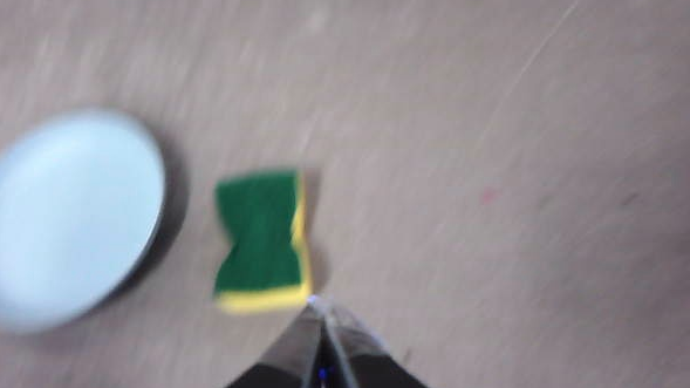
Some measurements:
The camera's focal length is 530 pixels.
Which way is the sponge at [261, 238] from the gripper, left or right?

Left

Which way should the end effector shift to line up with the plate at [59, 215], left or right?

Left

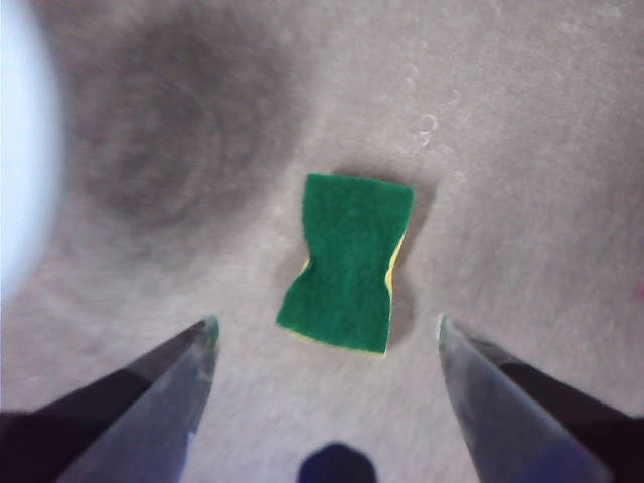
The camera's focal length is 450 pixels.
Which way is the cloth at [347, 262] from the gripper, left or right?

Right

